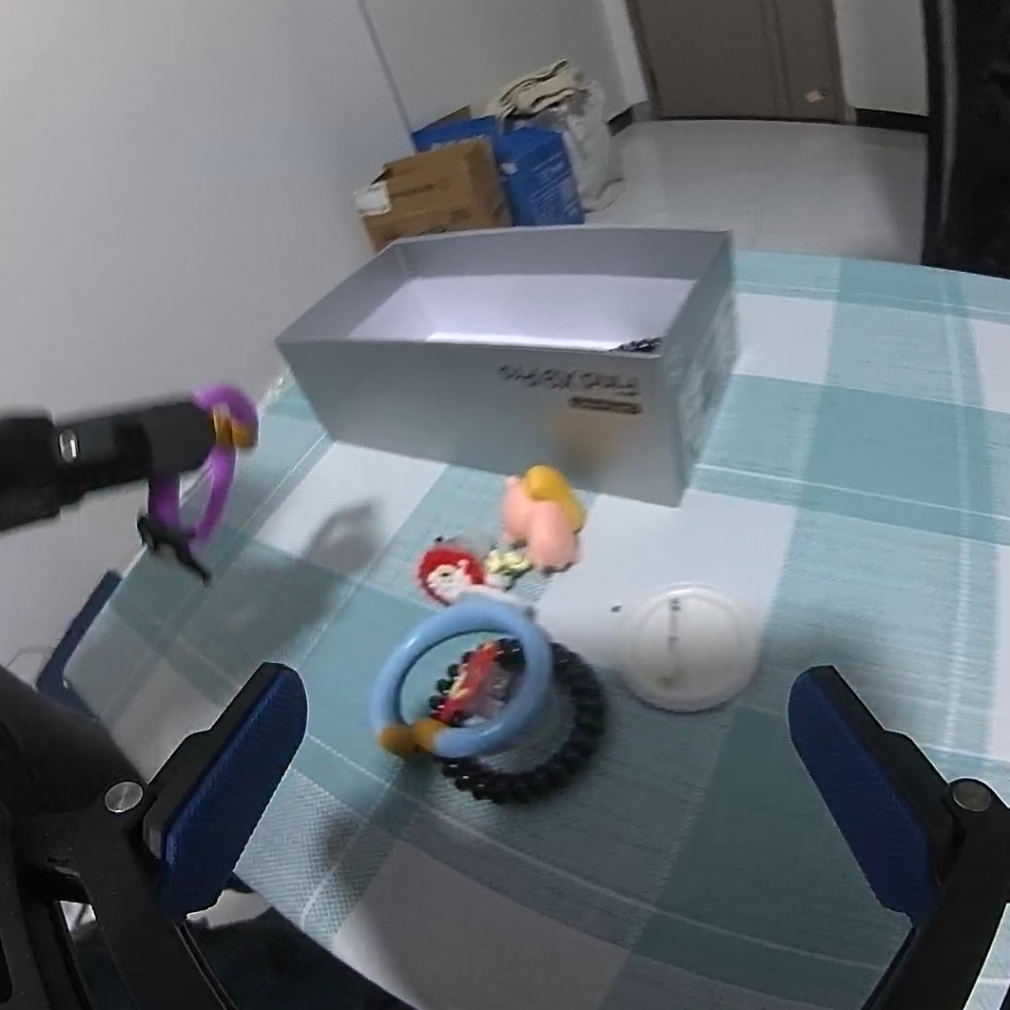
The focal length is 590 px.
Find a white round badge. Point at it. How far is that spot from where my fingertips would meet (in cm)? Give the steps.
Where the fingertips would meet: at (555, 660), depth ≈ 12.9 cm
White round badge: at (689, 633), depth ≈ 16.3 cm
Forward = object depth - fingertip depth = 16.3 - 12.9 = 3.4 cm
Right of the fingertips ≈ 3.9 cm
Down from the fingertips ≈ 0.3 cm
Total distance = √(forward² + right² + down²) = √(3.4² + 3.9² + 0.3²) = 5.2 cm
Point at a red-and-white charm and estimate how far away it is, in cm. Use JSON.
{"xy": [451, 572], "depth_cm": 18.5}
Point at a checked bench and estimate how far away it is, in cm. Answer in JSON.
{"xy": [898, 524], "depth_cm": 16.9}
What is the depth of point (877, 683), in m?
0.14
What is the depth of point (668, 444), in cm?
17.9
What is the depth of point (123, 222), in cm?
68.0
